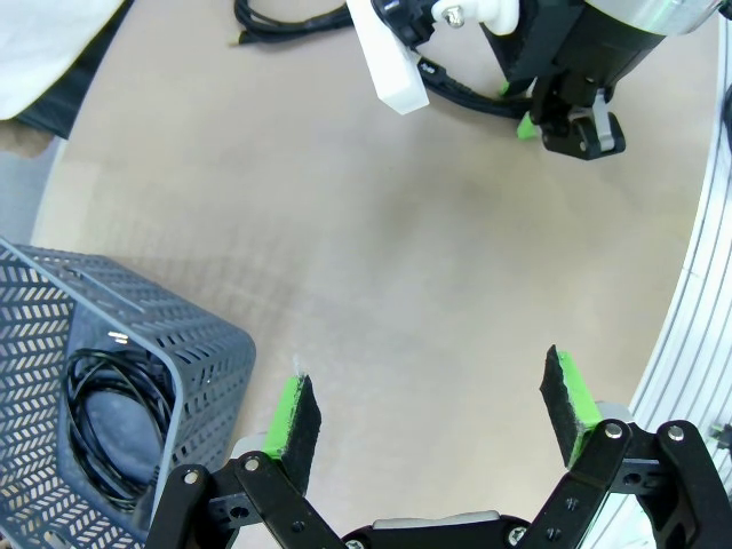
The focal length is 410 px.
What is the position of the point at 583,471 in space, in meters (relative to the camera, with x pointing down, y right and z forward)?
(0.041, 0.046, 0.074)

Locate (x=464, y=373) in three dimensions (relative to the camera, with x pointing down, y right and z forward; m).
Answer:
(0.069, 0.073, 0.300)

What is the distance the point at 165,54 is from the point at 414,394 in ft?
1.268

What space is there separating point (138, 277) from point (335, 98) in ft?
0.743

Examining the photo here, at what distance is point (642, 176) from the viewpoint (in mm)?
278

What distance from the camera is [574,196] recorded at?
287mm

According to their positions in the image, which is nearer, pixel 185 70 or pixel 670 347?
pixel 670 347

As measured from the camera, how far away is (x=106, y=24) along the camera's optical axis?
1.059 ft

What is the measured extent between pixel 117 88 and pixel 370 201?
29.4 centimetres

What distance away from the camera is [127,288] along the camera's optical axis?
0.277m

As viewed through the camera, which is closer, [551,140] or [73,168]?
[551,140]

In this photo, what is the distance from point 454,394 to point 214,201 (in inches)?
9.66

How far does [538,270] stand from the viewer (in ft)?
0.957

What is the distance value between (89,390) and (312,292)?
25.2 cm

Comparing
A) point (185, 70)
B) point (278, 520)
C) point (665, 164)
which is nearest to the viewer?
point (278, 520)

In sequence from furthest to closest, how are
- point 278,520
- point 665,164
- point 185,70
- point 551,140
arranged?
point 185,70 → point 665,164 → point 551,140 → point 278,520

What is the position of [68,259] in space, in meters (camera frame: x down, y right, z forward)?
(-0.017, -0.242, 0.273)

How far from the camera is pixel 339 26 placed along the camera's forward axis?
0.299m

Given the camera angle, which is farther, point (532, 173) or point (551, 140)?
point (532, 173)

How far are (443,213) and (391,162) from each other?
0.054 m

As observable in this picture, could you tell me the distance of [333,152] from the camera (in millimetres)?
309

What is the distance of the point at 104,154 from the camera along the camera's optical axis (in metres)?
0.339

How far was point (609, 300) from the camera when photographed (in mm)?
285
